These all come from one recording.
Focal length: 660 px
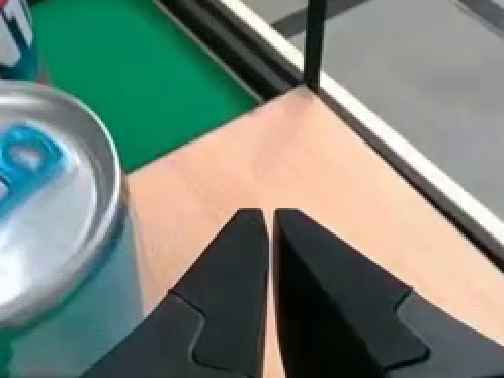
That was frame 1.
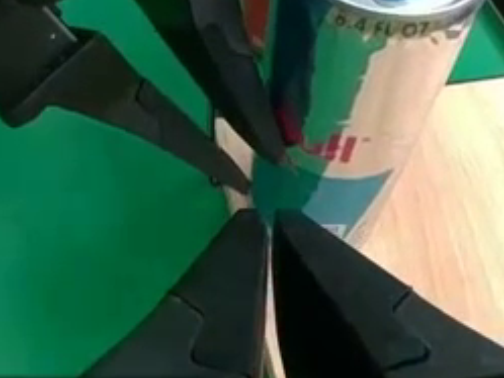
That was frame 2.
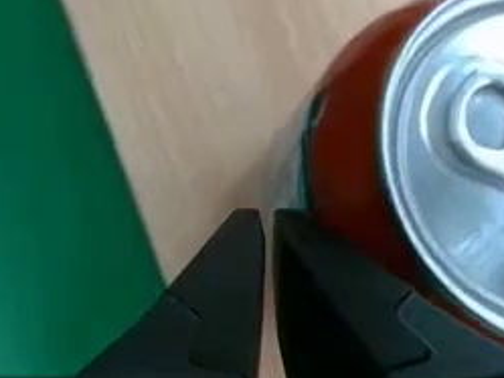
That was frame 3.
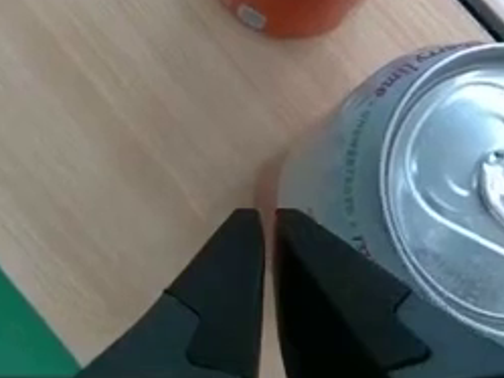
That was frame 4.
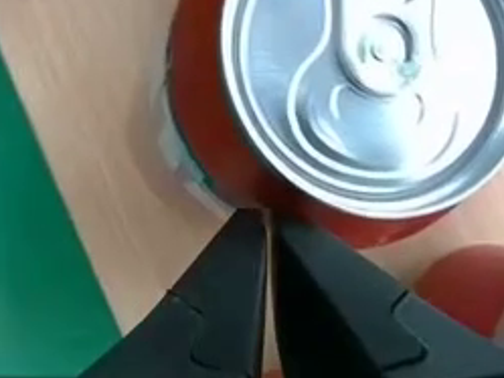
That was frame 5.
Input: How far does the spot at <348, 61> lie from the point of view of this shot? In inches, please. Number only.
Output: 4.3
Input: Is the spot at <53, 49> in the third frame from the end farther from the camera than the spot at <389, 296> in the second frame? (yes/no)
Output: Yes
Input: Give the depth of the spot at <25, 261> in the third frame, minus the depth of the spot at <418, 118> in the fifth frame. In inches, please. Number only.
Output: 4.9
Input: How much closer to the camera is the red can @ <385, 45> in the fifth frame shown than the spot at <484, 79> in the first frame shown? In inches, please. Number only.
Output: 55.8
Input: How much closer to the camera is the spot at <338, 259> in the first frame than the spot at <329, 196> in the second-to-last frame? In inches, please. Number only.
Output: 2.3
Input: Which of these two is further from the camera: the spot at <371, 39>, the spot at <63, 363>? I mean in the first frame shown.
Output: spot at <371, 39>
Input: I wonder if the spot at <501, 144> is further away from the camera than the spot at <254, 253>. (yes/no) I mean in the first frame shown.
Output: Yes
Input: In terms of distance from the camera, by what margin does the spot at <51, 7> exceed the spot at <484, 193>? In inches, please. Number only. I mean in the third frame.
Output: 6.3
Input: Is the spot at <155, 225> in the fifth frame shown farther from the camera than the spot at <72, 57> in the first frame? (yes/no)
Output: No
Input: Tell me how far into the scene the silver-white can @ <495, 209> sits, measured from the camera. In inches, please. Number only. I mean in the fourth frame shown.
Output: 5.5
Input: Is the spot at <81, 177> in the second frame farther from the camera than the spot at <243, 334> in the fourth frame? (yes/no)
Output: Yes
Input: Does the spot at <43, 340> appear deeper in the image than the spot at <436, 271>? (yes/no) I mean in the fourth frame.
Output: Yes
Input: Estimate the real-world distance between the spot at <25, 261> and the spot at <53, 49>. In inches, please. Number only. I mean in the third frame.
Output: 3.3
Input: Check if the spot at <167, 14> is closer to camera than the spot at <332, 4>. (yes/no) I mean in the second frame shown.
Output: No
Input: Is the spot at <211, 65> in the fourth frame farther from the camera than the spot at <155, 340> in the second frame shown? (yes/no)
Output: Yes
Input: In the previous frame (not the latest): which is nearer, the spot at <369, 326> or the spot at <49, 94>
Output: spot at <369, 326>
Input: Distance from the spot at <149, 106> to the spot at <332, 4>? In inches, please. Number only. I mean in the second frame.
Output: 2.0
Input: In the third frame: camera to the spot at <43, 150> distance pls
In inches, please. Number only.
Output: 9.7
